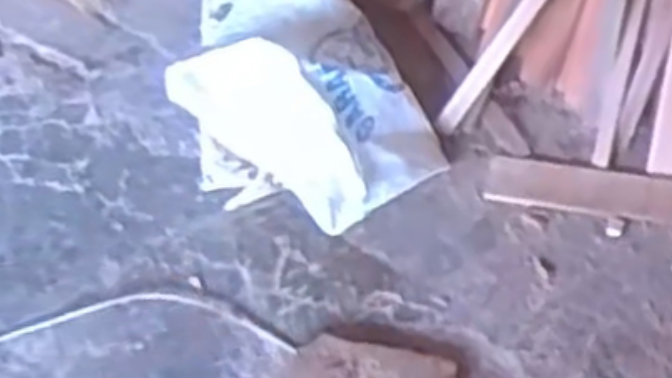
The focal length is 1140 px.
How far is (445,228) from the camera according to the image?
1.744 meters

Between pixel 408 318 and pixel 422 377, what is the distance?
111 mm

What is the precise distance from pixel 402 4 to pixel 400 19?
0.094ft

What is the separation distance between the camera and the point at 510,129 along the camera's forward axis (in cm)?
181.5

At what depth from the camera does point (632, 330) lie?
159.2cm

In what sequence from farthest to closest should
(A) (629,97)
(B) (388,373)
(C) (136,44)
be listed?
(C) (136,44) → (A) (629,97) → (B) (388,373)

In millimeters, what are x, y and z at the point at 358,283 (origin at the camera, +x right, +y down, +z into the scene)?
(33, 137, 1660)

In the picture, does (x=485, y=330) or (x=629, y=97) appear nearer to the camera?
(x=485, y=330)

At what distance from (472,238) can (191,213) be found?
0.424 meters

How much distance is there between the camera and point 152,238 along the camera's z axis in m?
1.739

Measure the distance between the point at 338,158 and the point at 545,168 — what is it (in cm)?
35.2

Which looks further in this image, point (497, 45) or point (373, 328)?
point (497, 45)

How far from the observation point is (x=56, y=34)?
2.011m

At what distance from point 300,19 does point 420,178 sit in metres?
0.339

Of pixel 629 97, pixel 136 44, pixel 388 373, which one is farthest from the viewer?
pixel 136 44

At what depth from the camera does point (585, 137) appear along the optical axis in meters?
1.793

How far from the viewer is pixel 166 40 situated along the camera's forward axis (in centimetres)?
196.7

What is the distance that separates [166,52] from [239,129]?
265mm

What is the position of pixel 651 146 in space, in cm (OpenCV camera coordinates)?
(49.2, -6.8, 174.0)

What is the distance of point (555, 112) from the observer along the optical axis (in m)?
1.820

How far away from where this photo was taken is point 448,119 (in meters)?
1.837

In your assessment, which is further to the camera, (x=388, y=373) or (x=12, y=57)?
(x=12, y=57)

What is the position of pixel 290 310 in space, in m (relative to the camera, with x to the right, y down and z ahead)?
(-0.065, 0.176, 1.662)
